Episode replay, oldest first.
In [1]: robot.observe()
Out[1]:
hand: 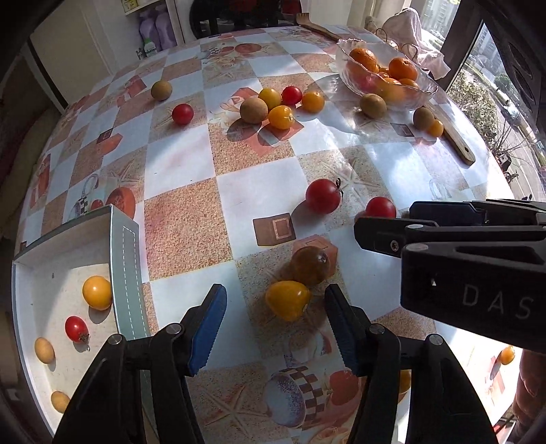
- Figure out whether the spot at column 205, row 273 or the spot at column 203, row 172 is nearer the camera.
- Looks like the spot at column 205, row 273.
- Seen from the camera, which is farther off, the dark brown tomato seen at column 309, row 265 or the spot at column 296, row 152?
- I'd go with the spot at column 296, row 152.
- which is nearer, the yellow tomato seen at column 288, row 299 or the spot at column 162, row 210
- Closer: the yellow tomato seen at column 288, row 299
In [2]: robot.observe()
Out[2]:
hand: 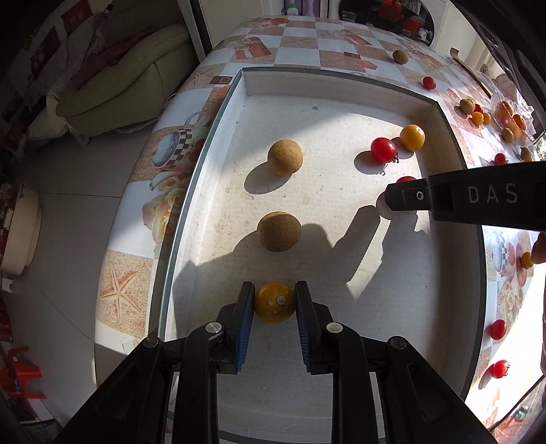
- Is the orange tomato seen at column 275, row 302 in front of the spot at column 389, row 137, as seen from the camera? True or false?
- true
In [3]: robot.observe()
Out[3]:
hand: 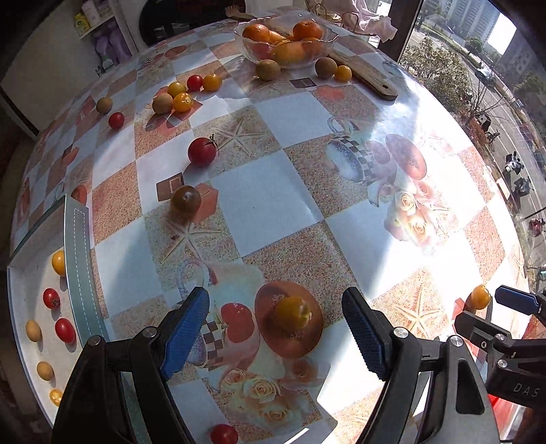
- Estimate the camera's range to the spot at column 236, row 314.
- The camera is 12.8 centimeters from the spot at column 236, row 314.
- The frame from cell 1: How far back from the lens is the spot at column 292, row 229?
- 13.9 centimeters from the camera.
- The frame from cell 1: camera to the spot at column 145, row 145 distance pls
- Estimated at 16.7 centimeters.
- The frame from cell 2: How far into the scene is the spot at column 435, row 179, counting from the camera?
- About 8.7 centimeters from the camera.
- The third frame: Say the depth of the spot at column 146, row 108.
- Roughly 18.7 centimeters from the viewpoint.
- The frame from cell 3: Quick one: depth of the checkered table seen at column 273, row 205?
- Roughly 14.8 centimeters.
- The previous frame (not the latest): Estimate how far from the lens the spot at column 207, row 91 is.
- Around 19.6 centimeters.
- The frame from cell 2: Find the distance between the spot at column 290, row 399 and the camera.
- Its depth is about 10.8 centimeters.
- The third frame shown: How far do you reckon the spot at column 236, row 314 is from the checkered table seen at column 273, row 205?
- Best guess: 7.9 centimeters.
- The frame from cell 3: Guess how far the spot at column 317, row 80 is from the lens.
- Maybe 19.2 centimeters.
